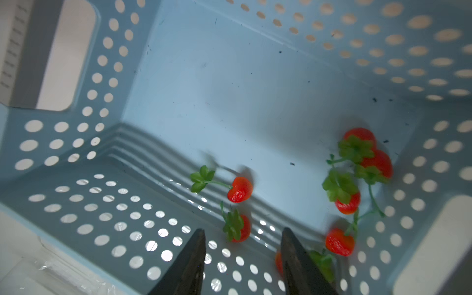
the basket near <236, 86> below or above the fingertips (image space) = above
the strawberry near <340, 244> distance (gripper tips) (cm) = 11.9
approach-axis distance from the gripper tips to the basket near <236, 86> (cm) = 11.0
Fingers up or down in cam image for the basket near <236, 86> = up
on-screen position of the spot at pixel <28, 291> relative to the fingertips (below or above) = below
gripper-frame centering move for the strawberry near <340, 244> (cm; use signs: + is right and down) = (9.6, 5.8)
